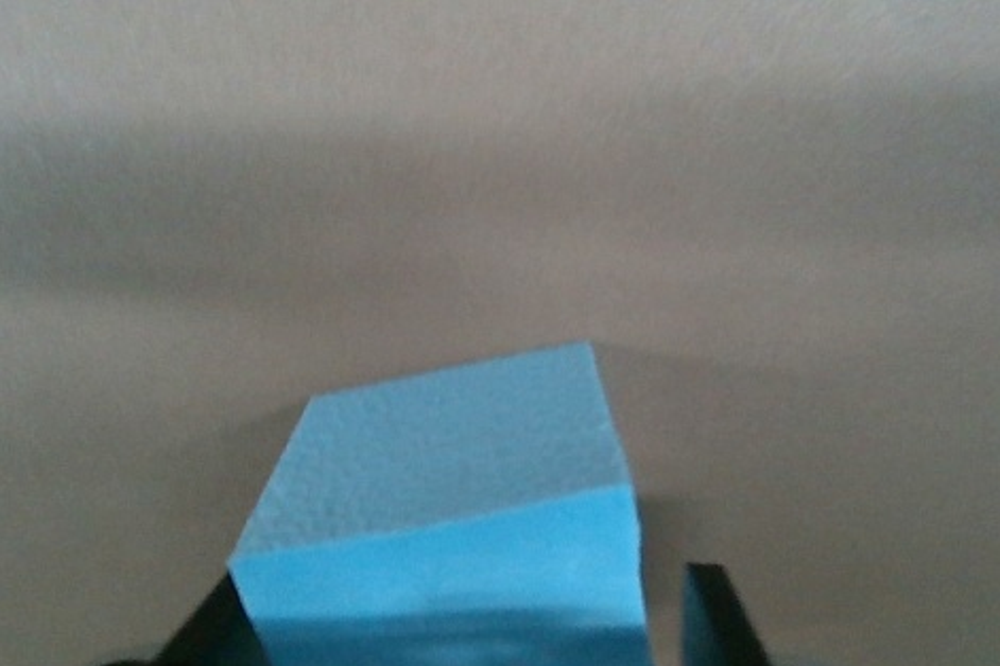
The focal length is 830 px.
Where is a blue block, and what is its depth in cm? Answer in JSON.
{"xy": [434, 567], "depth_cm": 11.5}
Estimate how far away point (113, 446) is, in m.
0.162
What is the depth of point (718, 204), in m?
0.151
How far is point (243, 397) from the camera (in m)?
0.162
